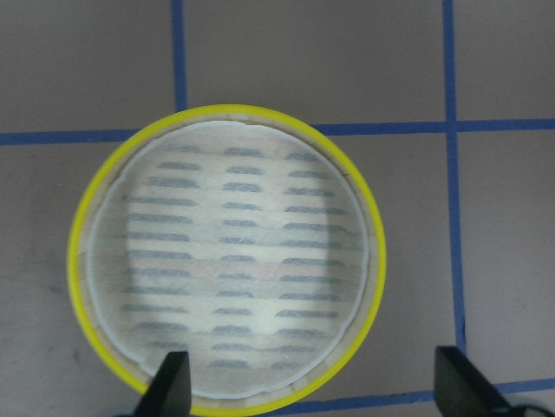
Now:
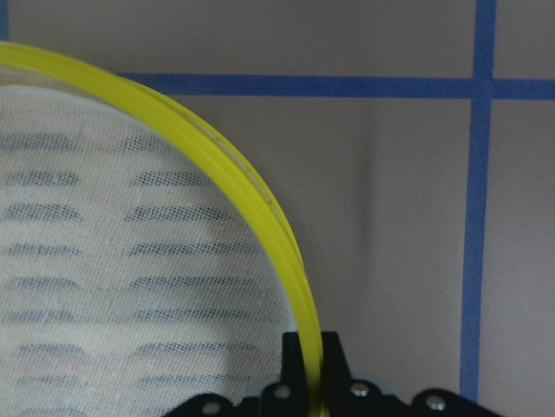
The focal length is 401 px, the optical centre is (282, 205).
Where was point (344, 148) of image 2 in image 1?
[379, 162]
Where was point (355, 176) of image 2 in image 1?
[386, 178]
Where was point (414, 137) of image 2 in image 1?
[417, 154]
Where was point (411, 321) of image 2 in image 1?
[423, 260]
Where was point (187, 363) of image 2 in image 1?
[306, 284]
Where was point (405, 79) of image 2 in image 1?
[410, 123]
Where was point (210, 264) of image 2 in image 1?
[318, 226]
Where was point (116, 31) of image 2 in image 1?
[249, 102]
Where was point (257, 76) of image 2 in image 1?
[329, 124]
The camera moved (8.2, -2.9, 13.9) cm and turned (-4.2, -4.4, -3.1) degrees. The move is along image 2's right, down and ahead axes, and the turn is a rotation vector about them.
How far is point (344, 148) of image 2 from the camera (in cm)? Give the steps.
Match in image 1: (379, 162)
Lens distortion: small
With the camera's turn undone = (379, 162) rotated by (4.2, 4.4, 3.1) degrees = (417, 137)
Parallax in x = 417 − 344 = 73 px
Pixels from centre = 417 − 282 = 135 px
Depth = (focal length × move right − pixels from centre × move ahead) ÷ parallax = (401 × 8.2 − 135 × 13.9) ÷ 73 = (3288.2 − 1876.5) ÷ 73 = 1411.7 ÷ 73 = 19.3 cm
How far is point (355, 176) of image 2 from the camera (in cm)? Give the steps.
Match in image 1: (386, 178)
Lens distortion: small
With the camera's turn undone = (386, 178) rotated by (4.2, 4.4, 3.1) degrees = (423, 154)
Parallax in x = 423 − 355 = 68 px
Pixels from centre = 423 − 282 = 141 px
Depth = (focal length × move right − pixels from centre × move ahead) ÷ parallax = (401 × 8.2 − 141 × 13.9) ÷ 68 = (3288.2 − 1959.9) ÷ 68 = 1328.3 ÷ 68 = 19.5 cm
